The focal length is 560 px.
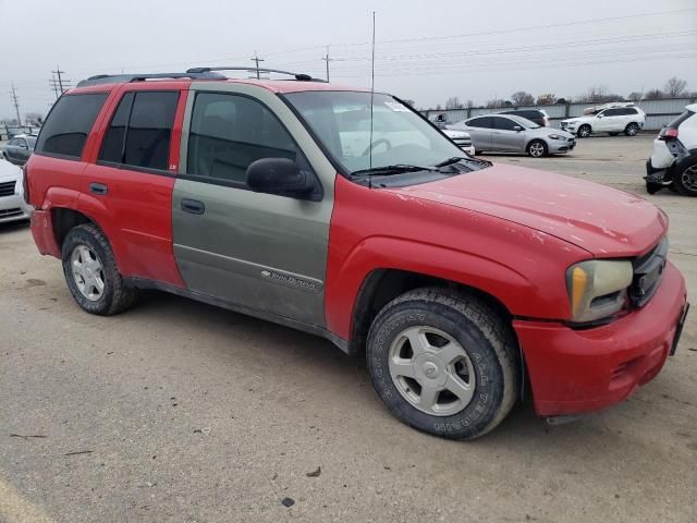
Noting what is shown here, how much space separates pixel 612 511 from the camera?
229cm

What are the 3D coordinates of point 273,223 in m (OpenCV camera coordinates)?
(-0.42, -0.21, 3.14)

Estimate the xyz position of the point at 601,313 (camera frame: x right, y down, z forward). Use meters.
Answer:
(1.08, 0.22, 2.40)

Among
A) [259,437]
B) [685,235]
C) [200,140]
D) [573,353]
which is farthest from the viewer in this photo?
[685,235]

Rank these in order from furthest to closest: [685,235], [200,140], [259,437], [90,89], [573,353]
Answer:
[685,235], [90,89], [200,140], [259,437], [573,353]

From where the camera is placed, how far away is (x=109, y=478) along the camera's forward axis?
2508 millimetres

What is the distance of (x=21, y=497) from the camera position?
240 cm

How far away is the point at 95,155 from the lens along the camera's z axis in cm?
415

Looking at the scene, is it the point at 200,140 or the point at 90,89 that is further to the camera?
the point at 90,89

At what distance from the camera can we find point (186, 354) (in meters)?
3.78

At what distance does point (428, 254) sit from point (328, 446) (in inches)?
41.6

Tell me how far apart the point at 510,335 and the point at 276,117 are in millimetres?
1772

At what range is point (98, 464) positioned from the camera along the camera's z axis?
2611mm

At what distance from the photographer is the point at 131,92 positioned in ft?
13.3

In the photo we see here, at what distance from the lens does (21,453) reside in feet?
8.87

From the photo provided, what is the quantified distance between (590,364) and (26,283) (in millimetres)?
5225

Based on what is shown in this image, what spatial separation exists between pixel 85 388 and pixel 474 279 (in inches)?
93.7

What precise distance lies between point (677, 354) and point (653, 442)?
1121 millimetres

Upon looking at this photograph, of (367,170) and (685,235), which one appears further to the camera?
(685,235)

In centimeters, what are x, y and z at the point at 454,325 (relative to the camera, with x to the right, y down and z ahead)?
(49, 30, 261)

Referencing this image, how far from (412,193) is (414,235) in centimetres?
26

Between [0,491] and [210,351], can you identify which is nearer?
[0,491]

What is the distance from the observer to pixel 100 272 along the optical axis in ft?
14.4
